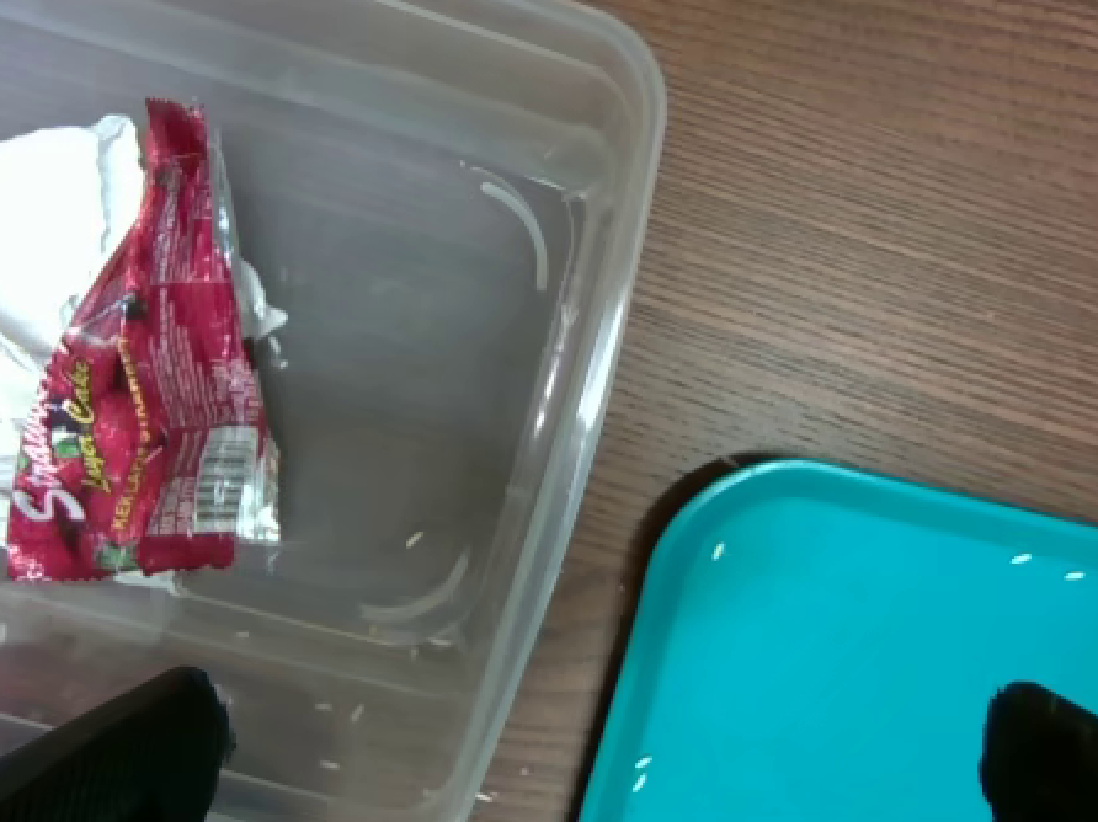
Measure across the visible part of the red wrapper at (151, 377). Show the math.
Physical size: about 13.1 cm
Endpoints: (137, 570), (171, 104)
Size in pixels = sqrt((171 - 137)^2 + (570 - 104)^2) = 467 px
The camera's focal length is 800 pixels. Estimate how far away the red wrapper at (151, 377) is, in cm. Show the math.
Depth = focal length * physical size / size in pixels = 800 * 13.1 / 467 = 22.4 cm
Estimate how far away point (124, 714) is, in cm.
7.8
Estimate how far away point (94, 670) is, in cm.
26.6
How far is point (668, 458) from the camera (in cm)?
27.0
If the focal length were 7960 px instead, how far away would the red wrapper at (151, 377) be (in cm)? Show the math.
Depth = focal length * physical size / size in pixels = 7960 * 13.1 / 467 = 223.3 cm
